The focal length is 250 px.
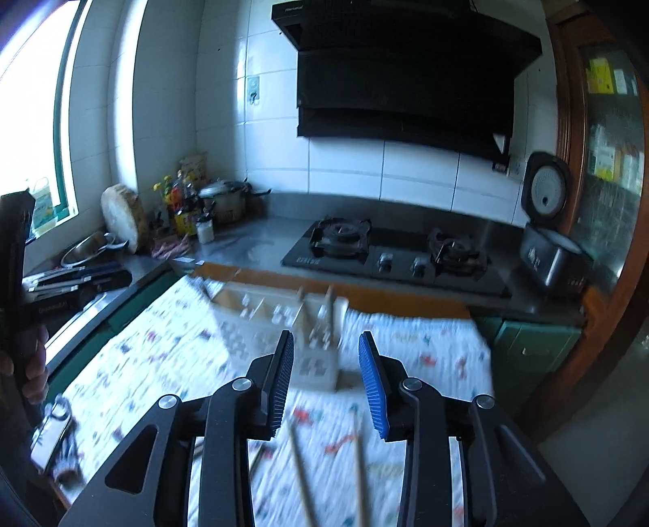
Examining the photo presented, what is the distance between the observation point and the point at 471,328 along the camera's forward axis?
48.7 cm

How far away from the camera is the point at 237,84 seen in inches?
35.51

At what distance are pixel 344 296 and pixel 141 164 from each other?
3.369 feet

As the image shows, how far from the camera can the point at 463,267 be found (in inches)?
30.37

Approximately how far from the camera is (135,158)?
759 mm

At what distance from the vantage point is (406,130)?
82.1 cm

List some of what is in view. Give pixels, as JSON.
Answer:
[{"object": "holder", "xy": [282, 324]}]

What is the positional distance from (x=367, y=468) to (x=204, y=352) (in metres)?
0.35

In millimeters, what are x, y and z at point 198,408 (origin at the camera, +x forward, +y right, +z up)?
(66, -41, -43)

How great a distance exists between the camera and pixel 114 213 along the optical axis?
29.03 inches

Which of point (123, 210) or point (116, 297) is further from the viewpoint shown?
point (123, 210)

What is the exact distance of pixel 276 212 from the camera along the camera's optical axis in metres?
1.17

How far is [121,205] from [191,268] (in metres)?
0.40

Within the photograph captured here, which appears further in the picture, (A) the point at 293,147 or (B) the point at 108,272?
(A) the point at 293,147

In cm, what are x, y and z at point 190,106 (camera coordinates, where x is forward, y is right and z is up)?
(95.8, -70.5, 89.8)

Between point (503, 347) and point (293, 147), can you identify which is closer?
point (503, 347)

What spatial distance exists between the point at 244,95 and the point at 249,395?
129.6 centimetres

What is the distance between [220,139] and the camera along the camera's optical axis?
1071 millimetres
